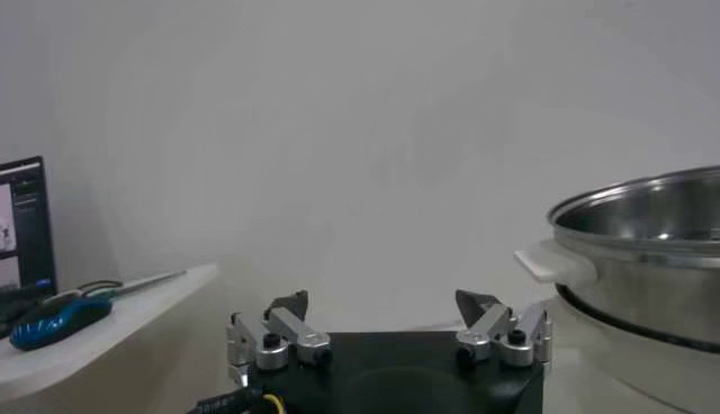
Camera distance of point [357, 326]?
68.5 centimetres
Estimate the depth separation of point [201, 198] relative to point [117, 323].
28.7 centimetres
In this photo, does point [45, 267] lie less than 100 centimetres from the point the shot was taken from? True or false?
True
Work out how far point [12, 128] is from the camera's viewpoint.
70.9 centimetres
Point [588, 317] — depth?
30.7 centimetres
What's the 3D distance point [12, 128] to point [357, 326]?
76.4 centimetres
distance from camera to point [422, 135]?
62.7 centimetres
